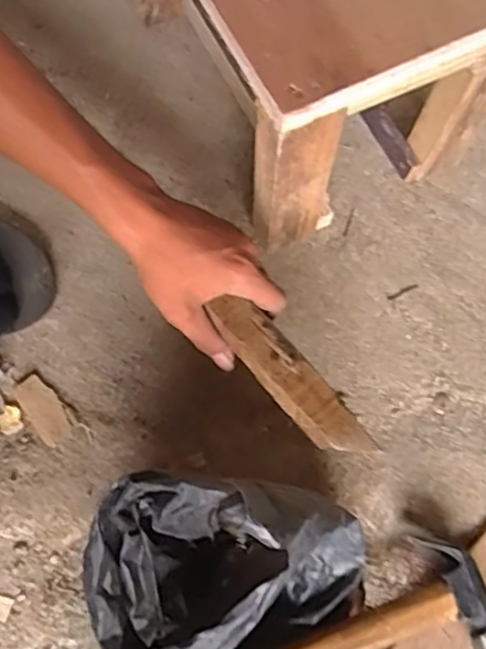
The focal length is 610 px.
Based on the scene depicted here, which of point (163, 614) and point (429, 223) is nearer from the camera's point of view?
point (163, 614)

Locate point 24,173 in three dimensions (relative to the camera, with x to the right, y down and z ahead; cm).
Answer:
(-21.3, -14.8, 58.6)

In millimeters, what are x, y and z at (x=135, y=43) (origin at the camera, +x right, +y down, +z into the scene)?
(-116, -301, 628)

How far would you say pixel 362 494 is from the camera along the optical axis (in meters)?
0.507

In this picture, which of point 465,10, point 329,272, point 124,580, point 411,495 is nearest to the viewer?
point 465,10

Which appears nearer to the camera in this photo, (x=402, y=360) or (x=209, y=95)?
(x=402, y=360)

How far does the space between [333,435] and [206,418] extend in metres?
0.146

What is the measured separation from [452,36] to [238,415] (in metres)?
0.331

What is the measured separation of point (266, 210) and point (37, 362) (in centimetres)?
23.7

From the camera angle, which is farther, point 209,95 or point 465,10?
point 209,95

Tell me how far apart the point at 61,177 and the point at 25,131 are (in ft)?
0.121

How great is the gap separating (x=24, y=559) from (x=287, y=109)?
15.42 inches

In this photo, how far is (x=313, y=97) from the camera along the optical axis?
363mm

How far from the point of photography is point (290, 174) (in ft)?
1.419

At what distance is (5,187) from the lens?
0.581m

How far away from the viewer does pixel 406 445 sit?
52.0 cm

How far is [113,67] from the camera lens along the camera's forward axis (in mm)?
622

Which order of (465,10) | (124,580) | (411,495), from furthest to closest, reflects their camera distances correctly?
(411,495)
(124,580)
(465,10)

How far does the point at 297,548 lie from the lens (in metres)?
0.402

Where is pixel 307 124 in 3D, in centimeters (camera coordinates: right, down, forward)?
(4.2, -12.8, 37.9)

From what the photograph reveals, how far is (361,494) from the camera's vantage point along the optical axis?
1.663 ft

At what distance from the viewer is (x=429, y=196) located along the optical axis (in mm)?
584

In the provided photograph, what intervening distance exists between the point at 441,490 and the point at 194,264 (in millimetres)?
276
